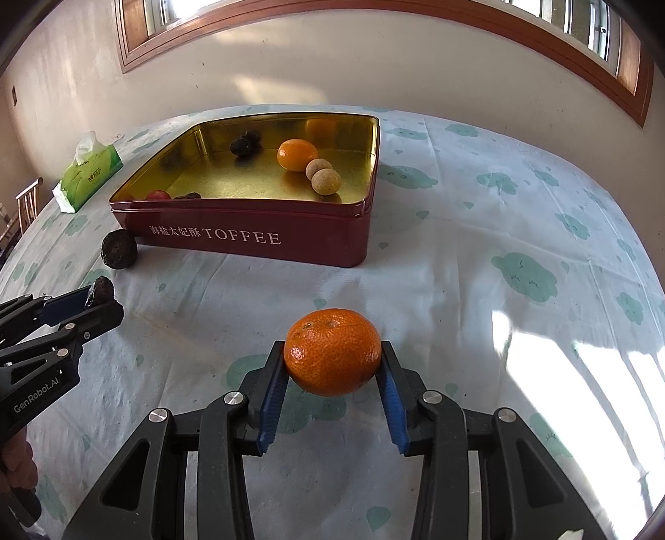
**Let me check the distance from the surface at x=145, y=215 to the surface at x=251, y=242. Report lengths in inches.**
About 3.9 in.

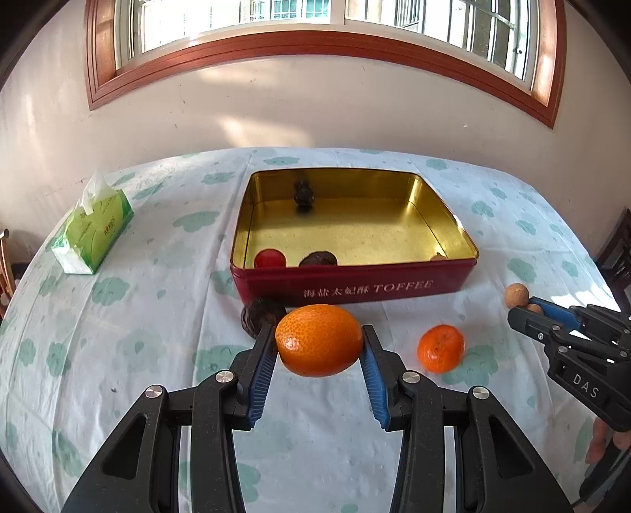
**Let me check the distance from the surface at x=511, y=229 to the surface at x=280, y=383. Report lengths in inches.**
About 17.1 in.

